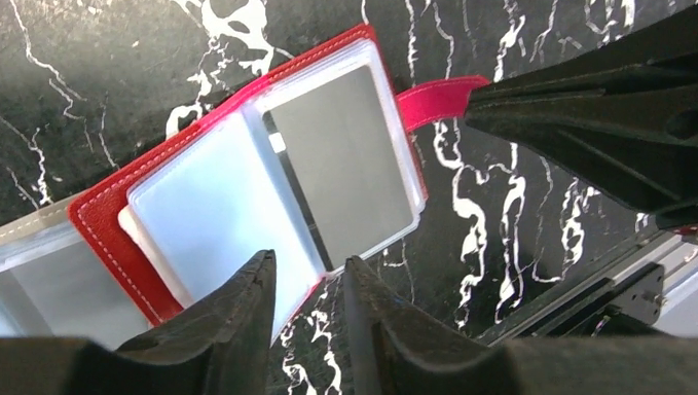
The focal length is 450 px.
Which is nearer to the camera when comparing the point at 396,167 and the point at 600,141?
the point at 600,141

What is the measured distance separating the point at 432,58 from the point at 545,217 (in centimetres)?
16.2

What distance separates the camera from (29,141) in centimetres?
15.6

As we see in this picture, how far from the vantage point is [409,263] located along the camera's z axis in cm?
27.5

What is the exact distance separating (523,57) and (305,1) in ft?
0.494

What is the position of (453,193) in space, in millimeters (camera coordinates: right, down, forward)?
(64, -2, 280)

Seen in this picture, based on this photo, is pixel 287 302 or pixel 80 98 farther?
pixel 287 302

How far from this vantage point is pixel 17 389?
0.029 m

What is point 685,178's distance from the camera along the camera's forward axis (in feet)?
0.520

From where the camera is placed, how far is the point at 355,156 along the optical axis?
207 mm

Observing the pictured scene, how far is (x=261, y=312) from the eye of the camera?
104 mm

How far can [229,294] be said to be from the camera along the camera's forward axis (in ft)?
0.332

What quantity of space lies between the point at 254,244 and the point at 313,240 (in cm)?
3.3

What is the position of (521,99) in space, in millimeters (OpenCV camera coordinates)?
(65, -37, 175)

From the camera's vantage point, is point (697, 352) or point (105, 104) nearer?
point (697, 352)

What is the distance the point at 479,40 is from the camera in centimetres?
26.0

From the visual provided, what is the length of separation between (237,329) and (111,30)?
0.452 feet

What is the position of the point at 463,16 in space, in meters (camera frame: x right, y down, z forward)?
(0.062, -0.098, 0.250)

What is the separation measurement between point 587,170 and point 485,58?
0.365ft

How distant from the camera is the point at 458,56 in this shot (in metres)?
0.255

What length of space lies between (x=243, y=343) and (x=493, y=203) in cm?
25.1

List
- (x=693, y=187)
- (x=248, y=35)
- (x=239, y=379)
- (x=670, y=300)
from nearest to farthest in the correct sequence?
(x=239, y=379)
(x=693, y=187)
(x=248, y=35)
(x=670, y=300)

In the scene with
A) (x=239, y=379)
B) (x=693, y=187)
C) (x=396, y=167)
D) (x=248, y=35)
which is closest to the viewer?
(x=239, y=379)
